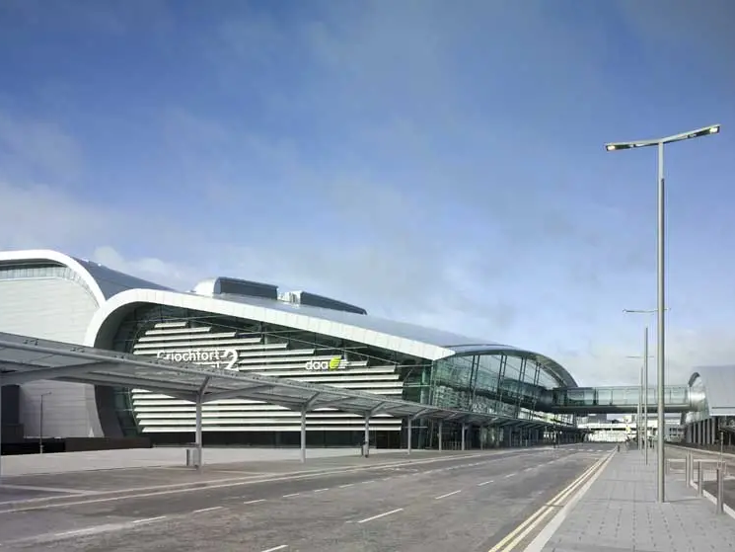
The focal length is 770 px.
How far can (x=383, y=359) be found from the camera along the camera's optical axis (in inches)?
2985

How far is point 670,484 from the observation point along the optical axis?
97.4 ft

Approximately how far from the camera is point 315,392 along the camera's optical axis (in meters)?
42.1

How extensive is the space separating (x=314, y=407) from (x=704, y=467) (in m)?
24.9

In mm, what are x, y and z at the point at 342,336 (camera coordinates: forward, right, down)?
(74962, -2399, 5849)

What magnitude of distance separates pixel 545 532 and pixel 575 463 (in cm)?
3957

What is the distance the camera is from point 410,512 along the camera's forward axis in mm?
19406

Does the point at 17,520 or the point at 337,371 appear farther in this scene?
the point at 337,371

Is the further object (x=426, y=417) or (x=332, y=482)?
(x=426, y=417)

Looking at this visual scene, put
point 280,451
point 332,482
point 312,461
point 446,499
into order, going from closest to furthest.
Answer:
point 446,499
point 332,482
point 312,461
point 280,451

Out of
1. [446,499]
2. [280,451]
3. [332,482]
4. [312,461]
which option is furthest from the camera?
[280,451]

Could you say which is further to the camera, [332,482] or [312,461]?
[312,461]

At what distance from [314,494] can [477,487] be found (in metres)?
7.06

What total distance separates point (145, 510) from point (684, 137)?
56.2 ft

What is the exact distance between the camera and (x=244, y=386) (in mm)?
38668

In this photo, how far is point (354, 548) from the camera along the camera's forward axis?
44.3ft

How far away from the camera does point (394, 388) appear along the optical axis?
247 feet

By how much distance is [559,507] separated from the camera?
835 inches

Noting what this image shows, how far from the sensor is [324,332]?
7548cm

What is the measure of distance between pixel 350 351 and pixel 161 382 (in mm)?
41738

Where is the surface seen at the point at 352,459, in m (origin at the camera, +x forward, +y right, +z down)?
(49.30, -0.95, 11.70)

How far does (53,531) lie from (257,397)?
90.5 ft

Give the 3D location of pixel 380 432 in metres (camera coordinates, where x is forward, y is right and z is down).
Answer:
(74.80, 1.23, 15.07)
